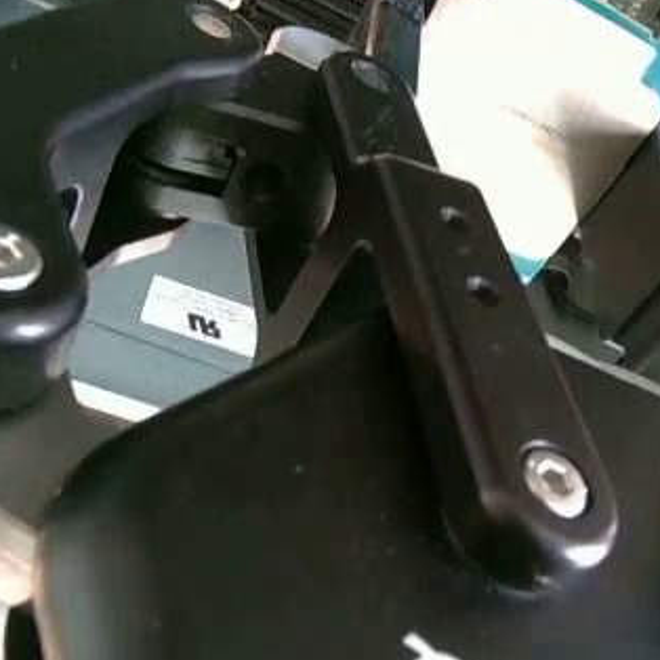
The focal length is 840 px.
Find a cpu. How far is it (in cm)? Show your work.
Location: (547, 64)
Endpoints: (425, 27), (616, 175)
Apparent size = √((616 − 425)² + (175 − 27)²) = 242 px
Physical size ≈ 4.9 cm
Depth = focal length × physical size ÷ apparent size = 840 × 4.9 ÷ 242 = 17.0 cm
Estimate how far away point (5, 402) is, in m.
0.074
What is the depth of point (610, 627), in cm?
7.5
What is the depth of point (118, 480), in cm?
6.7
